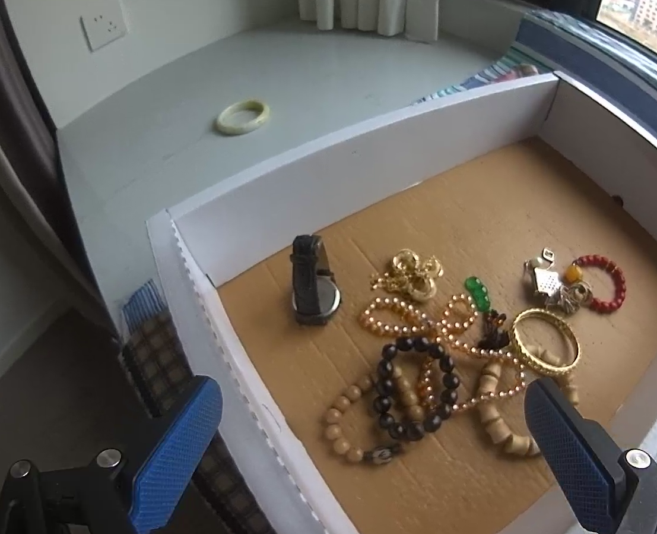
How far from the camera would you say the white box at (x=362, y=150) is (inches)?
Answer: 11.5 inches.
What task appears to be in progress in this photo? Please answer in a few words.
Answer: Picking up or sorting jewellery.
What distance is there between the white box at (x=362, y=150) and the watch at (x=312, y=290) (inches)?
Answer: That's roughly 4.9 inches.
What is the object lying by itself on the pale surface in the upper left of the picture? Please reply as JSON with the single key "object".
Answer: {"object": "pale green bangle"}
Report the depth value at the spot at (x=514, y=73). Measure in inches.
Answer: 18.9 inches or so.
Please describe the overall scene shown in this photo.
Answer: A shallow, open cardboard box with white sides and a brown interior holds an assortment of accessories, many of them beaded. The box is beside a pale ledge near a window, with striped fabric visible at the upper right. Two gripper fingers with blue textured pads extend into view from the bottom corners.
